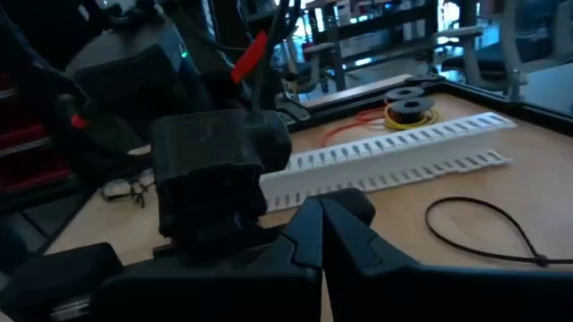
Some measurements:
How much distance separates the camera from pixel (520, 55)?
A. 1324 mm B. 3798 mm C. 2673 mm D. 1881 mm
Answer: A.
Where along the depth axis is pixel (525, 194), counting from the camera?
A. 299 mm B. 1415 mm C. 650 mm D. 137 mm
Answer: A.
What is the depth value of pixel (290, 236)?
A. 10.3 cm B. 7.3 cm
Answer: B.
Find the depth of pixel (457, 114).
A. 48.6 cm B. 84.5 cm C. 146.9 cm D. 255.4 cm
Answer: A.
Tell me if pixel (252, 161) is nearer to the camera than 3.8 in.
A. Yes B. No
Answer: B.
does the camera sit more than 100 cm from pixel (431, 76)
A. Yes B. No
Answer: B.
